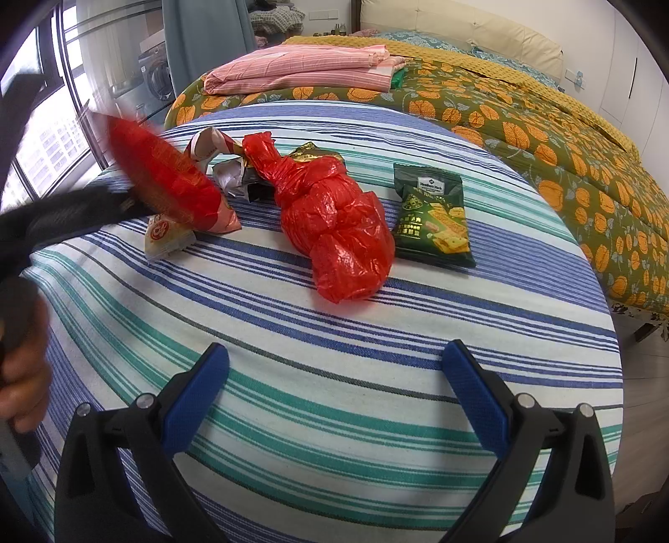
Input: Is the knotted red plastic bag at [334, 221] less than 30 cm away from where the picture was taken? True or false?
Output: True.
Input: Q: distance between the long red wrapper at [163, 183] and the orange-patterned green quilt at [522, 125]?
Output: 462 mm.
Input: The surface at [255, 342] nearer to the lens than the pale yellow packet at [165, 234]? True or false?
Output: True.
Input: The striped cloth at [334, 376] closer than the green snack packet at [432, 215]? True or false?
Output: True.
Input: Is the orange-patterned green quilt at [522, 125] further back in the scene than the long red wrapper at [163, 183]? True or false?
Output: True.
